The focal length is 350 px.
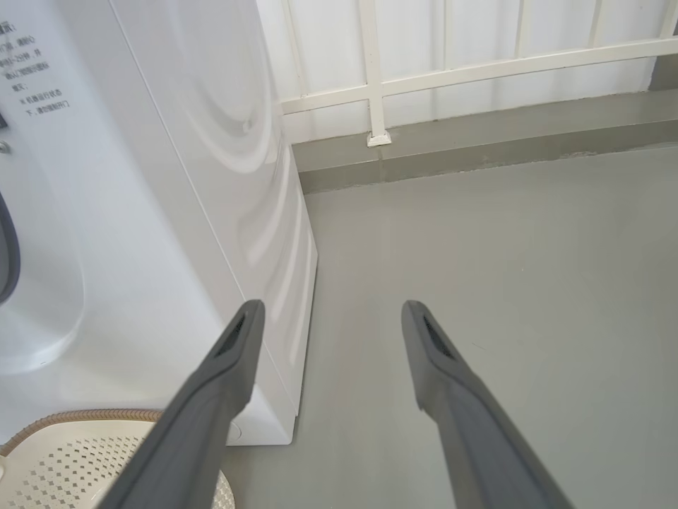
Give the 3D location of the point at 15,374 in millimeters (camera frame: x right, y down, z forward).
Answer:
(-373, 136, 358)

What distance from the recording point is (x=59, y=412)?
1.320 feet

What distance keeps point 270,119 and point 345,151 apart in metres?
0.64

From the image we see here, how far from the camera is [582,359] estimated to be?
51.8cm

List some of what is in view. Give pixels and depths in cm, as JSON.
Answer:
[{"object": "white railing", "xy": [507, 68], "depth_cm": 105.0}]

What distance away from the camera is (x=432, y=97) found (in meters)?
1.20

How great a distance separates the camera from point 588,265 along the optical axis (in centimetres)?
67.2

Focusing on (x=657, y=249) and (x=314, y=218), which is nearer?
(x=657, y=249)

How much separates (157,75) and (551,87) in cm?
130.2

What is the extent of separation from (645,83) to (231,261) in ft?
4.85

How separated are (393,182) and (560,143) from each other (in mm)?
463

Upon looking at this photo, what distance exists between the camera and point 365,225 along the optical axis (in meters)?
0.91

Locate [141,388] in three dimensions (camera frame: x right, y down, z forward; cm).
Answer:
(-22.4, 15.1, 36.6)

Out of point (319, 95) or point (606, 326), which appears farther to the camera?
point (319, 95)

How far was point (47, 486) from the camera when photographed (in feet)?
1.32

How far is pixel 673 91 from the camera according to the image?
1.12 m

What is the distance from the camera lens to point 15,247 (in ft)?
0.92

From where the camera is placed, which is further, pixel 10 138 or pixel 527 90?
pixel 527 90
